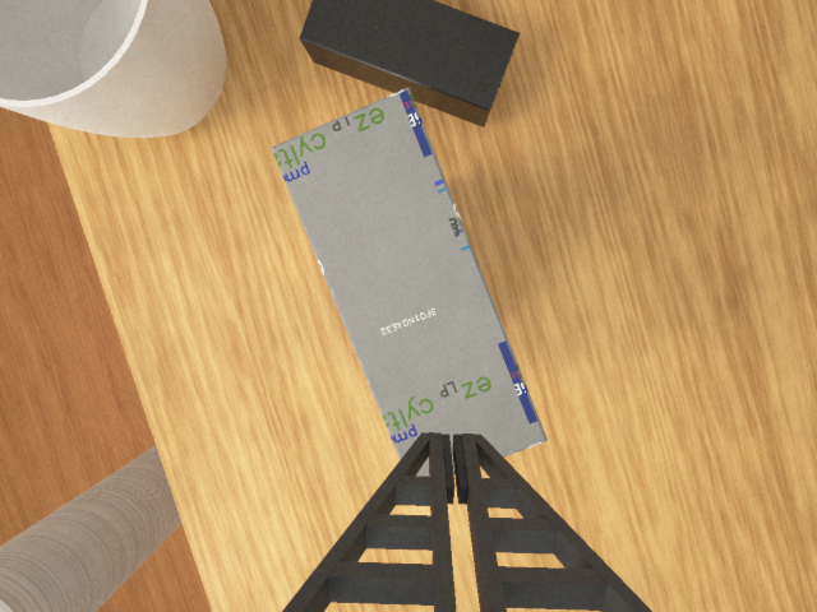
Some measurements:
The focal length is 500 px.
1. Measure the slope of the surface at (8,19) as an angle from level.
83 degrees
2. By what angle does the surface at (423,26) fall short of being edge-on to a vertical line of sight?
90 degrees
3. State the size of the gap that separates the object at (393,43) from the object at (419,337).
4.6 cm
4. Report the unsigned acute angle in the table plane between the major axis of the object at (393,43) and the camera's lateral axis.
21 degrees
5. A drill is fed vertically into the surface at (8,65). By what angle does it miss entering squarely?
84 degrees
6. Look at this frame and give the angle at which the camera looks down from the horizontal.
84 degrees
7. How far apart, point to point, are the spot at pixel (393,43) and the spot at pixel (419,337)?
20.1 cm
